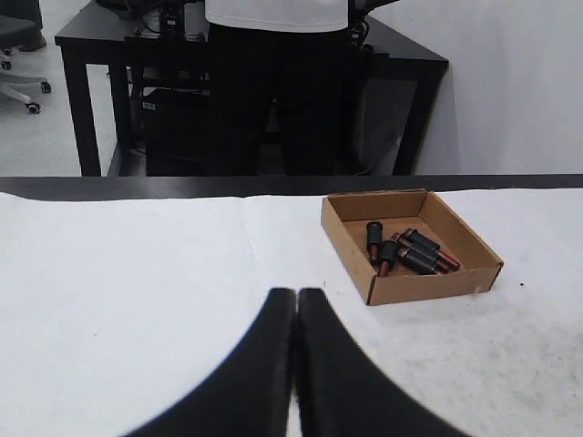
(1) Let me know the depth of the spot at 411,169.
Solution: Somewhere near 176.2 cm.
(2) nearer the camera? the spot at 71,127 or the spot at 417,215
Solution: Going with the spot at 417,215.
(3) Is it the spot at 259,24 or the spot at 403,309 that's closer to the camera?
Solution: That would be the spot at 403,309.
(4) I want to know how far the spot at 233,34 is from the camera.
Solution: About 114.3 cm from the camera.
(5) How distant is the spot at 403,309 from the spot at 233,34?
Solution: Roughly 90.3 cm.
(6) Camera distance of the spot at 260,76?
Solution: 120.3 cm.
